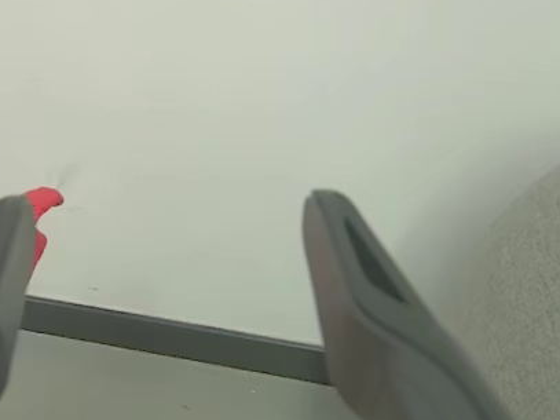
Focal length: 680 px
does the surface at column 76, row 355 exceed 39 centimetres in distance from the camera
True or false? true
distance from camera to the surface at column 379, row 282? 8.7 centimetres
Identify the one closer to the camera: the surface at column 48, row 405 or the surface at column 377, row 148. the surface at column 377, row 148
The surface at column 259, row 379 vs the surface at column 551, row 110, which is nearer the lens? the surface at column 551, row 110
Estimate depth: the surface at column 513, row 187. 47.5 centimetres
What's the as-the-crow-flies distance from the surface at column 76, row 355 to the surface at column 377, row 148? 34.2 centimetres
